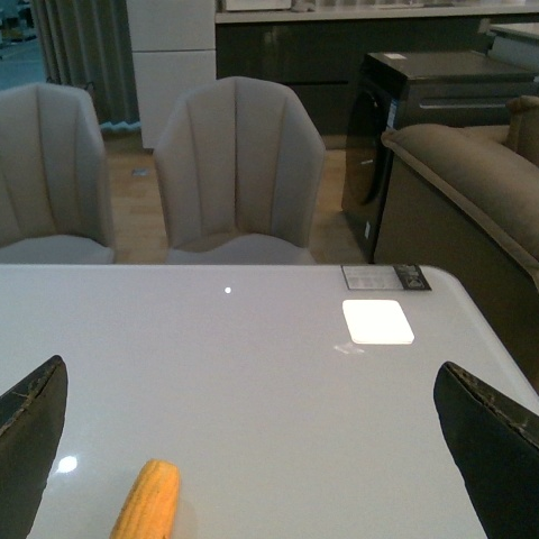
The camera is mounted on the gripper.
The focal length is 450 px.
1. Question for the scene: gripper goes 0.2m ahead in its facing direction — is the corn at column 147, row 515 still beyond it?
A: Yes B: No
B
2. Work out how much the end effector should move sideways and vertically to point at the corn at column 147, row 515.
A: left 0.063m / up 0.287m B: right 0.063m / down 0.287m C: right 0.063m / up 0.287m D: left 0.063m / down 0.287m
D
